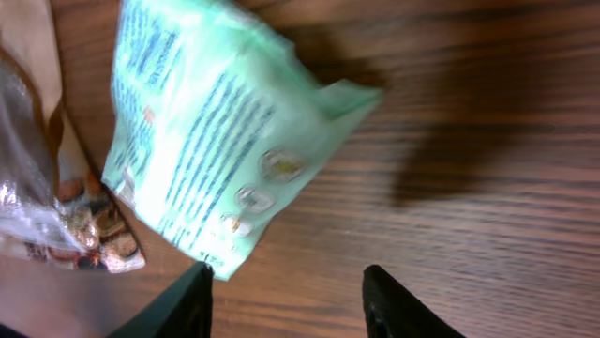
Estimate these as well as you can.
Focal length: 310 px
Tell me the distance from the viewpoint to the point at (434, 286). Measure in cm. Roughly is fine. 12 centimetres
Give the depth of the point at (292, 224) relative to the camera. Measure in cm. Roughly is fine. 13 centimetres
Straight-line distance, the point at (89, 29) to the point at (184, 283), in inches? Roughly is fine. 5 inches
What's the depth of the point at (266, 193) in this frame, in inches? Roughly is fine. 4 inches
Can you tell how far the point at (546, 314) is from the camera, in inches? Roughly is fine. 4 inches
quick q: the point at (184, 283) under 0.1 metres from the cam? Yep
